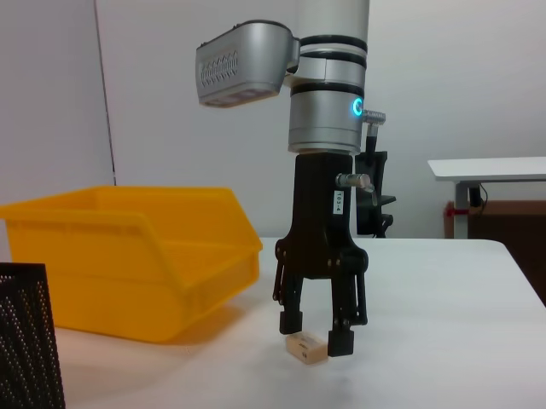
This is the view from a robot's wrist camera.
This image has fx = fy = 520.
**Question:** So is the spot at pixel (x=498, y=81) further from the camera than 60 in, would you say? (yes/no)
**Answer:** Yes

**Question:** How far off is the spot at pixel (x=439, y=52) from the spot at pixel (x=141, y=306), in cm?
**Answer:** 256.2 cm

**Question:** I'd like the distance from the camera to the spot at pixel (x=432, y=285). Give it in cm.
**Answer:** 56.7 cm

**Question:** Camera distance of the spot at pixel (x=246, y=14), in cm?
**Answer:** 78.1 cm

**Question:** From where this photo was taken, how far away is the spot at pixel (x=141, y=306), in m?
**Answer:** 0.448 m

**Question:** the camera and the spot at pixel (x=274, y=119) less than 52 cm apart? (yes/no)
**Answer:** No

